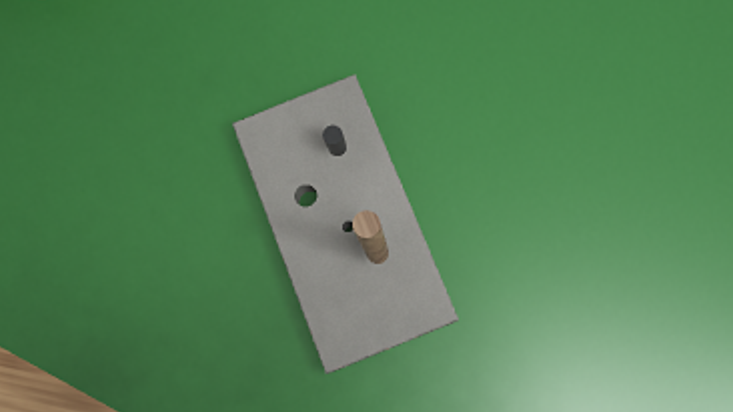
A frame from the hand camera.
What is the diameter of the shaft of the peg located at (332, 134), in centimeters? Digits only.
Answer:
0.7
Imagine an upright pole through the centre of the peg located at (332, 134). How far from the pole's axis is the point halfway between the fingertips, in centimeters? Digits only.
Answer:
9.3
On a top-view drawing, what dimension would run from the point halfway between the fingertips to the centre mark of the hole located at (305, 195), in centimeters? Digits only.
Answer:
7.7
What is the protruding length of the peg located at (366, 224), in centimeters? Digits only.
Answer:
5.4
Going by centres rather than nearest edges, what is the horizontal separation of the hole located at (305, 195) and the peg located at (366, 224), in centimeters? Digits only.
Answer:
3.4
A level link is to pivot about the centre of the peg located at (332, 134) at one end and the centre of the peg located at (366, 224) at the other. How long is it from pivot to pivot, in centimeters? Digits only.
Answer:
4.2
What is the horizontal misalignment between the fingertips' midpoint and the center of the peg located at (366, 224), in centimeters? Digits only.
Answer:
5.3
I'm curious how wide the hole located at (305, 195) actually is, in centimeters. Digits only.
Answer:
0.8
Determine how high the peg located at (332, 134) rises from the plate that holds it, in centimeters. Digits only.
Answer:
1.5
